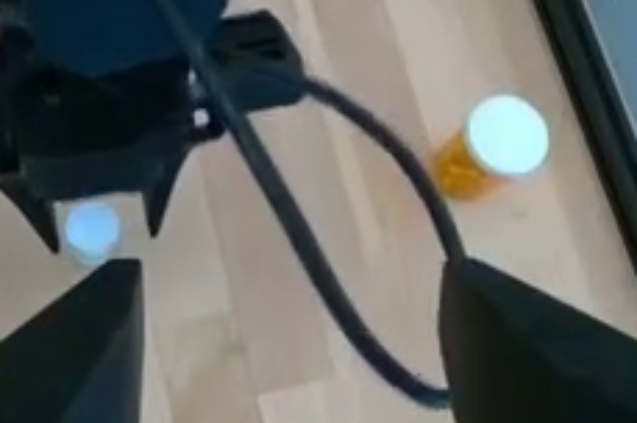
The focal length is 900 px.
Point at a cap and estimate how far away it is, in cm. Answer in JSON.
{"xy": [507, 126], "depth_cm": 48.7}
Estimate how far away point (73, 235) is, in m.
0.485
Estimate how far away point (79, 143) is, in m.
0.306
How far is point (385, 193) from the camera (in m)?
0.537
